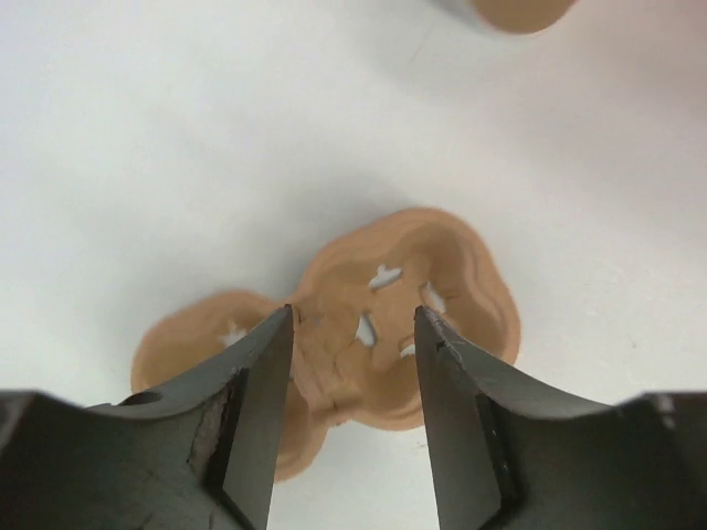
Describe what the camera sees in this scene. A two-finger gripper reaches in from the bottom of the view toward a brown, moulded holder with rounded hollows and small openings. The holder rests on a plain, pale surface. Part of another brown object shows at the top edge.
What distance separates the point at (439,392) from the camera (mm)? 106
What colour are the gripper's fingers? The gripper's fingers are dark grey.
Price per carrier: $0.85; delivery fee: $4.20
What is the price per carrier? The price per carrier is $0.85.
